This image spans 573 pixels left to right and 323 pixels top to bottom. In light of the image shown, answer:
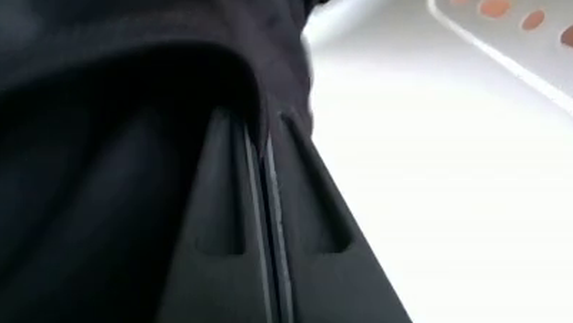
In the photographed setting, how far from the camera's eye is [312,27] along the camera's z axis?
1.251 feet

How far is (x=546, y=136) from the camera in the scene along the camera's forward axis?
0.817ft

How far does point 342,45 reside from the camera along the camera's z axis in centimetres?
36.9

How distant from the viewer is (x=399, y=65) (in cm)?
32.9

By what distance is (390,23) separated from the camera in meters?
0.36

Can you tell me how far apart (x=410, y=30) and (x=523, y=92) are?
0.337ft

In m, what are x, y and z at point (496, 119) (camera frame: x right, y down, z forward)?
(0.114, -0.024, 0.269)

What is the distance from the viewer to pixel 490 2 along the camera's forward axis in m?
0.31

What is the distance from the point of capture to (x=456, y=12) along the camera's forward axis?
0.34 m

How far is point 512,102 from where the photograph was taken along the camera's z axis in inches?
10.64

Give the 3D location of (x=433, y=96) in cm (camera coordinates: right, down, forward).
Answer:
(9.0, -4.1, 29.8)

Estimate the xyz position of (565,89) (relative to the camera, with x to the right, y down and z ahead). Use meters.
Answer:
(0.143, -0.038, 0.258)

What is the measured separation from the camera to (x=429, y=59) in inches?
12.62

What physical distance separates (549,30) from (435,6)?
0.09m
